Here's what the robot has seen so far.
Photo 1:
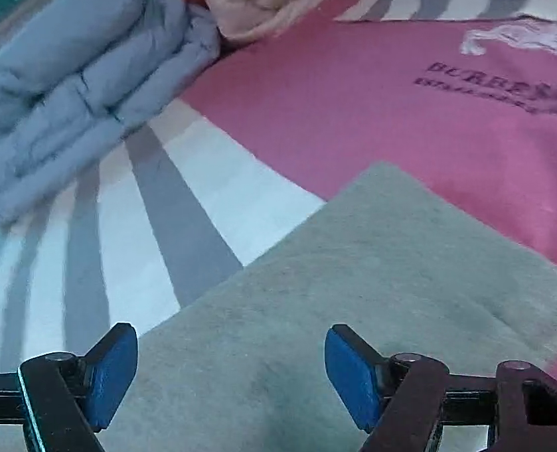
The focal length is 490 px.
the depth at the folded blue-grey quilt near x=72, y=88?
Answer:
0.751 meters
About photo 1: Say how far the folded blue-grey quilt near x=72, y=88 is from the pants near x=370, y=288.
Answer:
0.701 meters
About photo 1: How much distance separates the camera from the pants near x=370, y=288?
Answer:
0.228 meters
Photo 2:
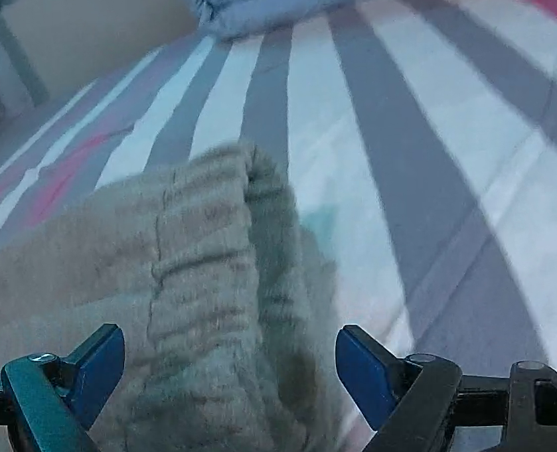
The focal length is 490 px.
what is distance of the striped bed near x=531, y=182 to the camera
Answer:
0.231 meters
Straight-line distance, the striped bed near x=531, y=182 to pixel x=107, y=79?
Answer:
1.093 meters
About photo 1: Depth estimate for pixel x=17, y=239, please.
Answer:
0.689 meters
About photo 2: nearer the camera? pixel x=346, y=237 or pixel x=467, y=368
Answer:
pixel x=467, y=368
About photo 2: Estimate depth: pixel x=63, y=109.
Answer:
1.034 meters
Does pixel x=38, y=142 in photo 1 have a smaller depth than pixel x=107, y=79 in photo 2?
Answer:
yes
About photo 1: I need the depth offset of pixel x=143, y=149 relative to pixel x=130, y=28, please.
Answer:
-0.103 meters
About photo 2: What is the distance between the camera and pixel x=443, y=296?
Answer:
0.200 meters
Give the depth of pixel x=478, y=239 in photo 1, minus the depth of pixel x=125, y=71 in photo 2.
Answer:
-0.871 meters
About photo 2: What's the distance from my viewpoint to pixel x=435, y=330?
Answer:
0.187 meters
